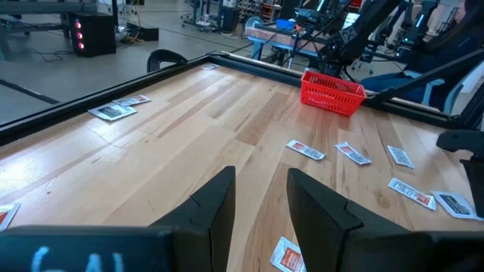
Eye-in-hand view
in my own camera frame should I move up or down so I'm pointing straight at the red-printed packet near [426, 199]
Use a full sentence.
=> To point right at the red-printed packet near [426, 199], the image-frame shift for the gripper is down.
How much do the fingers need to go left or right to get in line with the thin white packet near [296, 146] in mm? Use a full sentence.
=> The TCP must translate sideways to align with the thin white packet near [296, 146], by 81 mm to the right.
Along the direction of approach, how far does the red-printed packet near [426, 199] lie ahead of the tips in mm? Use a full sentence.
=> The axial distance from the jaws to the red-printed packet near [426, 199] is 212 mm.
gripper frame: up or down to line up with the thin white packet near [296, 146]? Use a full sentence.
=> In gripper coordinates, the vertical direction toward the thin white packet near [296, 146] is down.
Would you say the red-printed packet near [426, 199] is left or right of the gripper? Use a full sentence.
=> Horizontally, the red-printed packet near [426, 199] is offset from the gripper to the right.
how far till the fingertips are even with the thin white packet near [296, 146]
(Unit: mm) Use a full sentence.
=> Along the gripper's pointing direction, the thin white packet near [296, 146] lies ahead of the fingertips by 301 mm.
